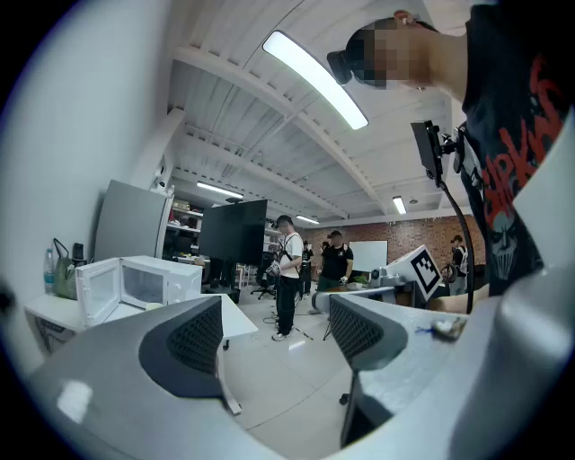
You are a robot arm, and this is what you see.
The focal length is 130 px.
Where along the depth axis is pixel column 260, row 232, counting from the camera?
135 centimeters.
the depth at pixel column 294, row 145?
209 centimeters.
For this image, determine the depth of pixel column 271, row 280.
307 centimeters.
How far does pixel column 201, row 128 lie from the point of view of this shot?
169 centimeters.
